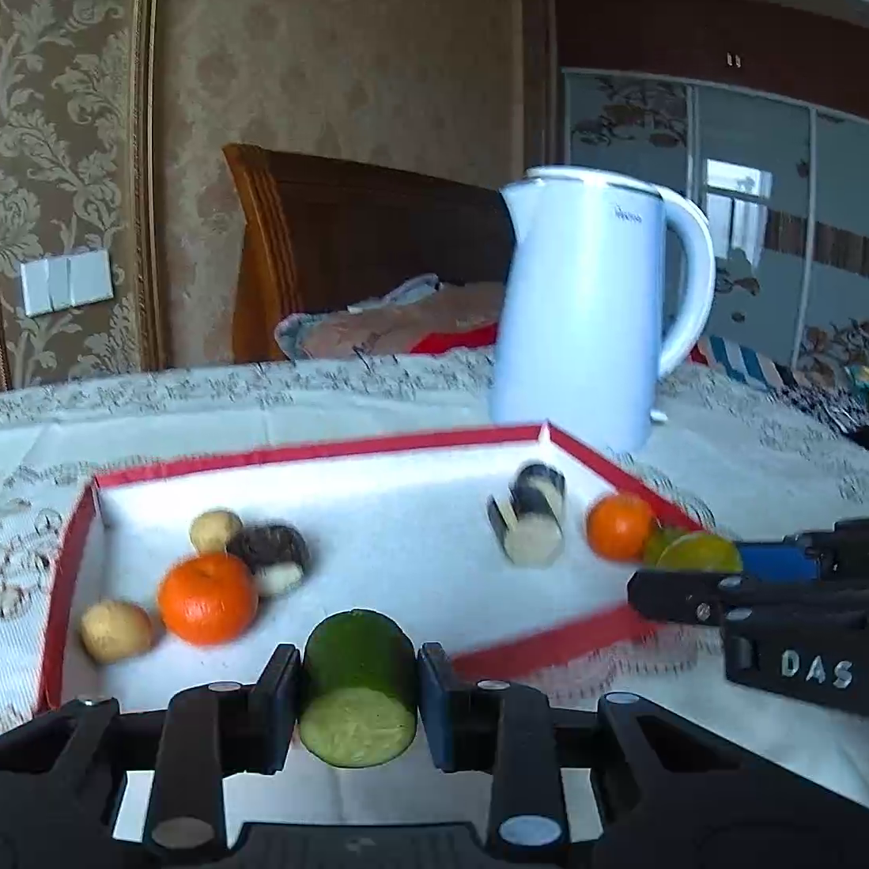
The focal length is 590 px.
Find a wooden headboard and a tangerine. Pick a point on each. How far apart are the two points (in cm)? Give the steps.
Wooden headboard: at (334, 235), depth ≈ 132.7 cm
Tangerine: at (207, 595), depth ≈ 24.0 cm
Gap in the image plane ≈ 71.7 cm
Depth gap = 132.7 − 24.0 = 108.7 cm
Straight-line distance = √(gap in the image plane² + depth gap²) = √(71.7² + 108.7²) = 130.2 cm
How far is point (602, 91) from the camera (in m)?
2.723
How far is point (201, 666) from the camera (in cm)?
24.1
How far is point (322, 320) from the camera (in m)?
1.233
